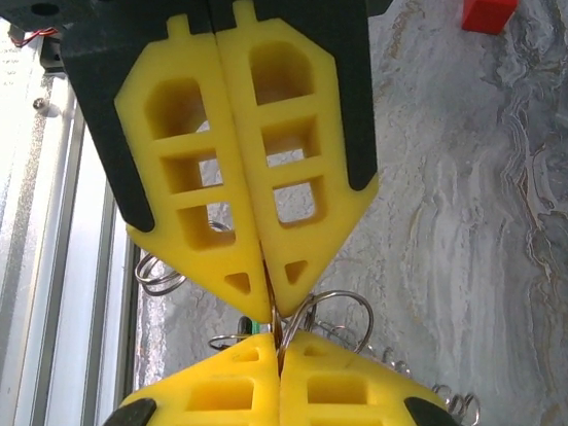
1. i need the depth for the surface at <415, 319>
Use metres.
0.246
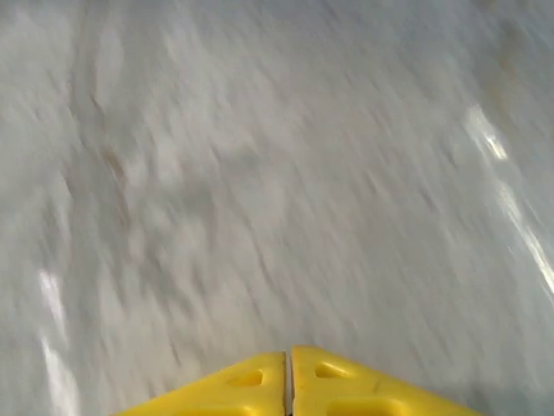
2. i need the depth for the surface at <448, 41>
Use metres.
0.130
